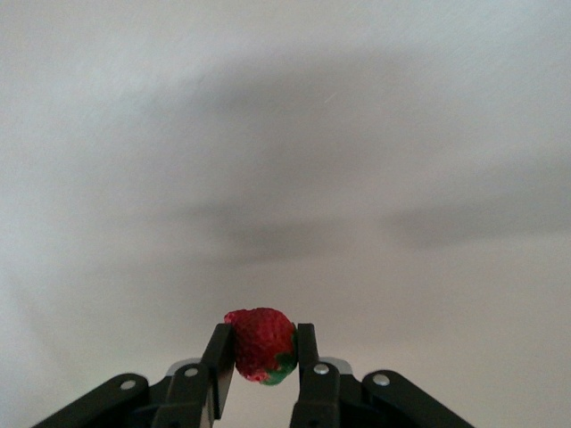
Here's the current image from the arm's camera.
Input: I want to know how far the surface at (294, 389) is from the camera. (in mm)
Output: Approx. 353 mm
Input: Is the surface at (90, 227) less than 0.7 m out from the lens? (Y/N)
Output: Y
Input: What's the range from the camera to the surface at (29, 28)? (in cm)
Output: Approx. 24.6 cm
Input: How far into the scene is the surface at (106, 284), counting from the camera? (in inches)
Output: Approx. 13.7 in
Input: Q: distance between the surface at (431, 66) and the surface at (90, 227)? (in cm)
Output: Approx. 30.8 cm
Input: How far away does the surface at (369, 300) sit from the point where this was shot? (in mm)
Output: Approx. 286 mm
